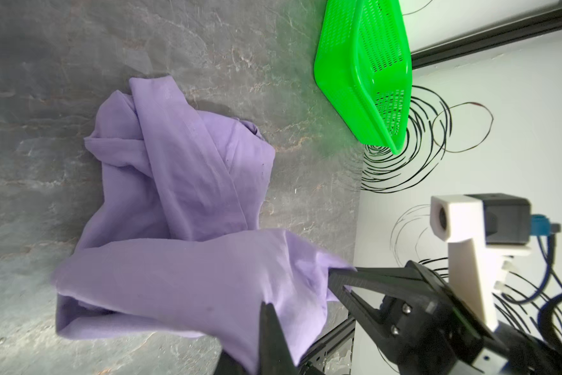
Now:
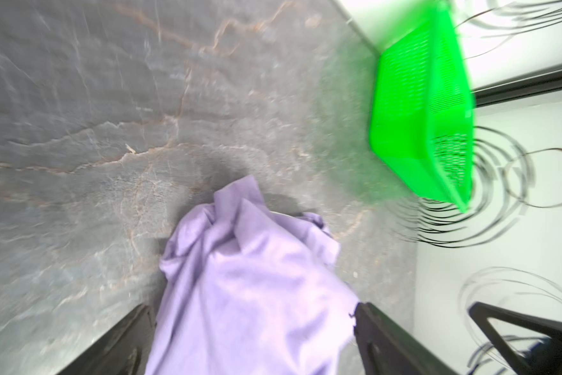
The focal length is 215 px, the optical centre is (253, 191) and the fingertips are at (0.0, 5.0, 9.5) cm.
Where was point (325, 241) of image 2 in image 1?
[259, 144]
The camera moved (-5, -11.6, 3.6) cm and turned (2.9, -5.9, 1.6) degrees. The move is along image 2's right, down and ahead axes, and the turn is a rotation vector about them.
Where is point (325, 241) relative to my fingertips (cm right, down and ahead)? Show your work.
In image 1: (259, 144)
Lens distortion: small
With the camera's turn undone = (259, 144) rotated by (-2.9, 5.9, -1.6) degrees = (280, 155)
Parallax in y = 155 - 241 = -86 px
Pixels from centre = 155 - 191 = -36 px
Depth = (focal length * move down - pixels from centre * move ahead) / parallax = (215 * (-11.6) - (-36) * 3.6) / (-86) = (-2494 - (-129.6)) / (-86) = -2364.4 / (-86) = 27.5 cm
Right of the camera: about 9.1 cm
Down from the camera: about 6.0 cm
Offset = (right, down, depth) - fingertips = (9.1, 6.0, 27.5) - (0.0, 5.0, 9.5) = (9.1, 1.0, 18.0) cm
Between the fingers? no
